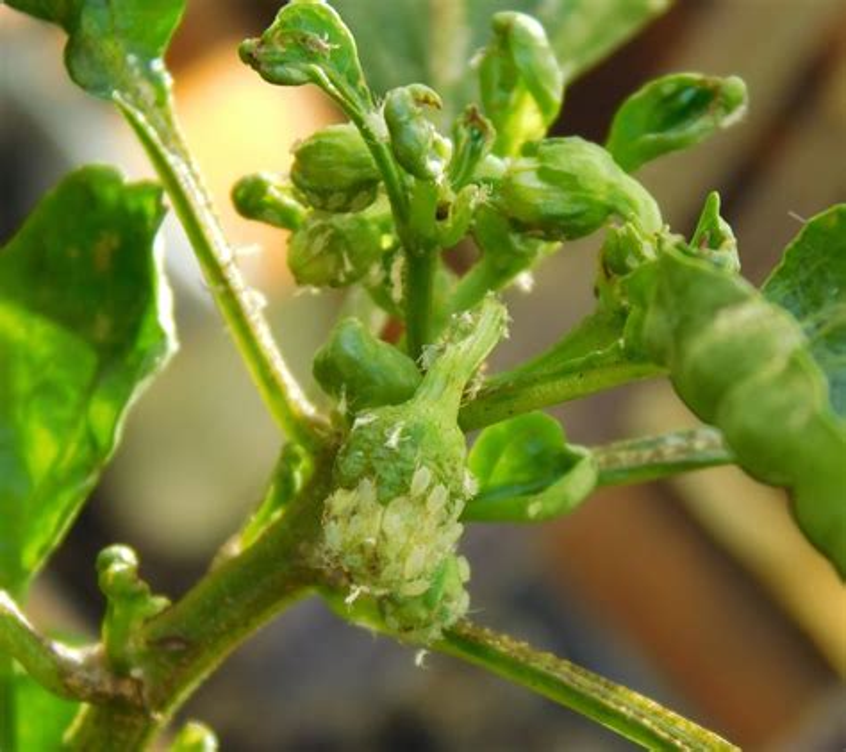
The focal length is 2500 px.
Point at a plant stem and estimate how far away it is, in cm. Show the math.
Position in the image: (222, 270)
Endpoints: (140, 95), (311, 449)
Size in the image = sqrt((311 - 140)^2 + (449 - 95)^2) = 393 px
Physical size ≈ 2.1 cm
Depth = focal length * physical size / size in the image = 2500 * 2.1 / 393 = 13.4 cm
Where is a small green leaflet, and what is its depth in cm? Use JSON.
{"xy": [673, 116], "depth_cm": 13.2}
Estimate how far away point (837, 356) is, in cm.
11.7
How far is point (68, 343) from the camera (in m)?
0.147
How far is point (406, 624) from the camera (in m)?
0.121
